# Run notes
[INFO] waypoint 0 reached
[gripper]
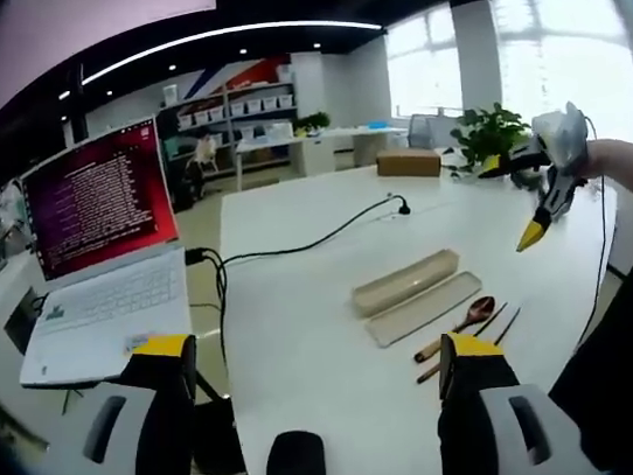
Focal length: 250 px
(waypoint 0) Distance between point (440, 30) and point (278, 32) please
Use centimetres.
284
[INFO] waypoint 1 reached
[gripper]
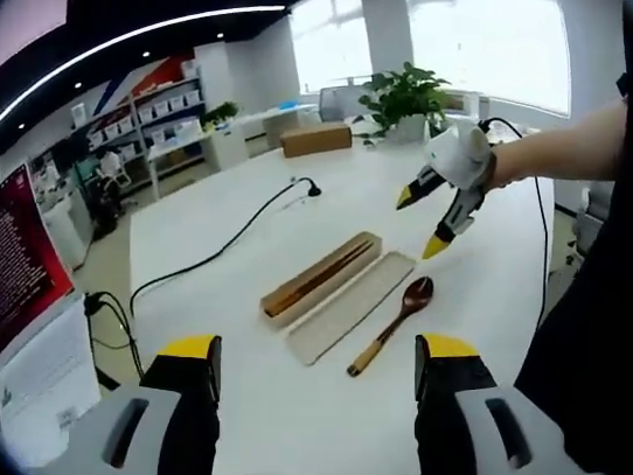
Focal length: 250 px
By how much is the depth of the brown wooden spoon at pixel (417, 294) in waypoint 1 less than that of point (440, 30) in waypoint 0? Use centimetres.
175
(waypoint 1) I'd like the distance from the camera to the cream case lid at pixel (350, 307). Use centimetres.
34
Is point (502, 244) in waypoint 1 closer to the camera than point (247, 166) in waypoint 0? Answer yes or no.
Yes
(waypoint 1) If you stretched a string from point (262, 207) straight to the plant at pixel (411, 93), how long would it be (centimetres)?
78
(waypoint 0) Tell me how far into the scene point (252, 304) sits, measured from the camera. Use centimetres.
44
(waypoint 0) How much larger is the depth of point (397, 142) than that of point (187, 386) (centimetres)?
268
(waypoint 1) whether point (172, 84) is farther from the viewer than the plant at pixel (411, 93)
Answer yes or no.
Yes
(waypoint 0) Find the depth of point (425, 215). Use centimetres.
65
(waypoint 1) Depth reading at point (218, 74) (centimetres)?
352
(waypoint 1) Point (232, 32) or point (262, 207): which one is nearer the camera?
point (262, 207)
